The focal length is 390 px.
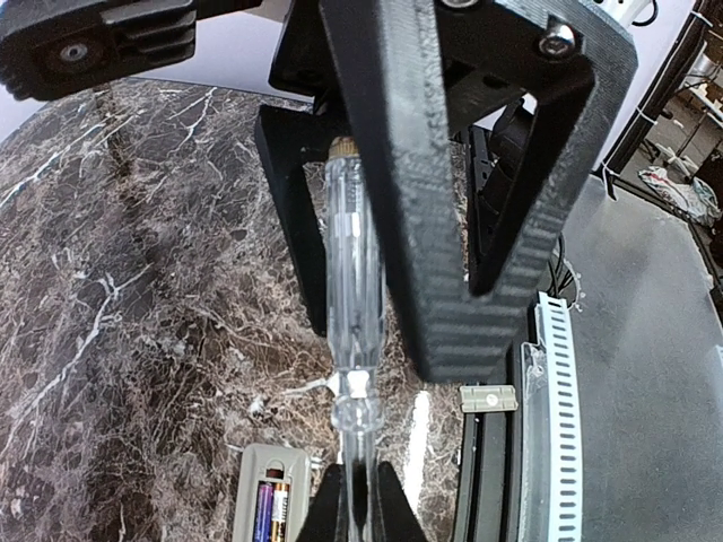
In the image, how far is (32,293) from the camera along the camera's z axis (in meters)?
0.291

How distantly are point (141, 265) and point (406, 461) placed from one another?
29.5 centimetres

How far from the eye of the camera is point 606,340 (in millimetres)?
376

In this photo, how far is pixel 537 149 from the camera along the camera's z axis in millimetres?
66

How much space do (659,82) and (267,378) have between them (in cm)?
69.7

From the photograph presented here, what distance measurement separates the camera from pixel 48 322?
279mm

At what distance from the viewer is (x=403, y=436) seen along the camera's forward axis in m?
0.286

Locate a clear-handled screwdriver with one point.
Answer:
[348, 283]

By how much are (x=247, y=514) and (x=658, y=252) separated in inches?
26.56

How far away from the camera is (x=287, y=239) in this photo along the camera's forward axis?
0.117 m

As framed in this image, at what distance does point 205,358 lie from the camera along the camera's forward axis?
296mm

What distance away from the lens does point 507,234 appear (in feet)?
0.207

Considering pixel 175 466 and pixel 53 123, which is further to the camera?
pixel 53 123

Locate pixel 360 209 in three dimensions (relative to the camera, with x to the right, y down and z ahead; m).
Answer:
(0.002, -0.015, 0.093)

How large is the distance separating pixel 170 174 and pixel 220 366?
0.253 metres

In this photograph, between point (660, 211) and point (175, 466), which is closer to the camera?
point (175, 466)

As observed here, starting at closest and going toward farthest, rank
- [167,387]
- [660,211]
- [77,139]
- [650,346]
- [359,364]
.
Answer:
[359,364] → [167,387] → [650,346] → [77,139] → [660,211]

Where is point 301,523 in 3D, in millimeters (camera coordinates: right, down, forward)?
(-34, 166, 219)
